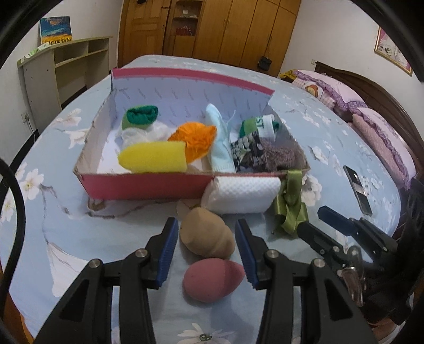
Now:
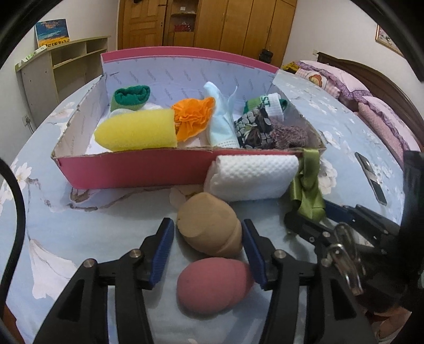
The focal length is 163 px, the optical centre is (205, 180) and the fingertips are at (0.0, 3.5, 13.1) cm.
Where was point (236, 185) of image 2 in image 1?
[230, 200]
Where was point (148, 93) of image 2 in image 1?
[156, 113]
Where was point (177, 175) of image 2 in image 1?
[183, 191]
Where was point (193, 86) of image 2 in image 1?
[195, 105]
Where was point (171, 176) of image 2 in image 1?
[178, 192]
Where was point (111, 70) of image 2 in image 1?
[120, 85]
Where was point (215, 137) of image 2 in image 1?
[215, 161]
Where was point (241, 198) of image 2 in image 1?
[233, 211]
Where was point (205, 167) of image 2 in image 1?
[205, 184]
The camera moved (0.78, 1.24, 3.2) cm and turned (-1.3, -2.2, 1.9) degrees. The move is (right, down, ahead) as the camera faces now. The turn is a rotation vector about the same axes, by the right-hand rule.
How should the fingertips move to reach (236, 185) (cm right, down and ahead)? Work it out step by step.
In image 1: (230, 200)
Lens distortion: too large to triangulate
Depth ≈ 11.3 cm
Right of the camera = (x − centre x) × depth ÷ focal length = (236 − 205) × 11.3 ÷ 163 = 2.1 cm
Down from the camera = (y − centre y) × depth ÷ focal length = (185 − 180) × 11.3 ÷ 163 = 0.3 cm
Offset = (right, down, depth) − fingertips = (2.1, 0.3, 11.3) − (0.0, 3.5, 13.1) = (2.1, -3.2, -1.8) cm
Would closing now pinch that exact spot? no
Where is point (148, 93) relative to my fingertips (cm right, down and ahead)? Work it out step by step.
In image 1: (156, 113)
Lens distortion: too large to triangulate
Depth ≈ 16.7 cm
Right of the camera ≈ -6.9 cm
Down from the camera ≈ -10.6 cm
Offset = (right, down, depth) − fingertips = (-6.9, -10.6, 16.7) − (0.0, 3.5, 13.1) = (-6.9, -14.1, 3.6) cm
Would closing now pinch that exact spot? no
